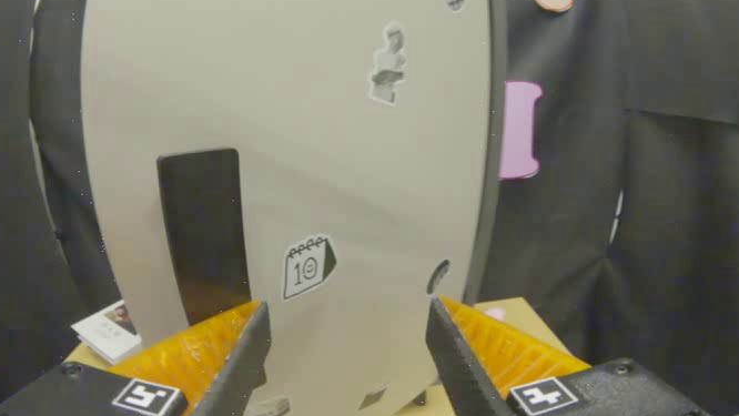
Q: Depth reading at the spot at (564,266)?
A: 109.9 cm
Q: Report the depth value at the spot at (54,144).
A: 74.6 cm
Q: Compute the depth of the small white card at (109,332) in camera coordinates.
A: 55.2 cm
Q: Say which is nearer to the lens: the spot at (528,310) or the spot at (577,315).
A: the spot at (528,310)
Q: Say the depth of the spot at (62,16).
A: 62.5 cm
